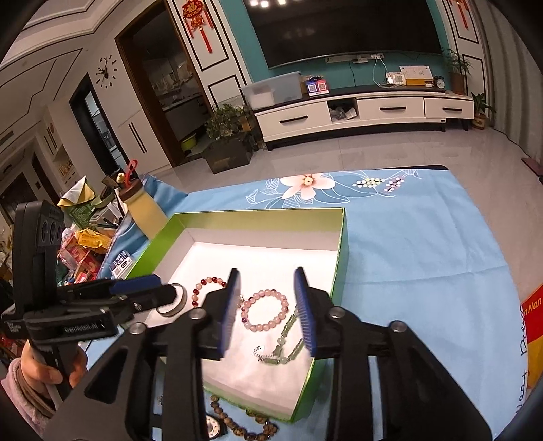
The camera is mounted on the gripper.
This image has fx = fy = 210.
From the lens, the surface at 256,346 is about 20.0 cm away.
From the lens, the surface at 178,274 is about 32.6 cm away.
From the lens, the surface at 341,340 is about 6.4 cm away.
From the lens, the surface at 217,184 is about 165.9 cm away.
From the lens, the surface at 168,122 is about 239.6 cm away.
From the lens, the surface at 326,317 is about 7.7 cm away.
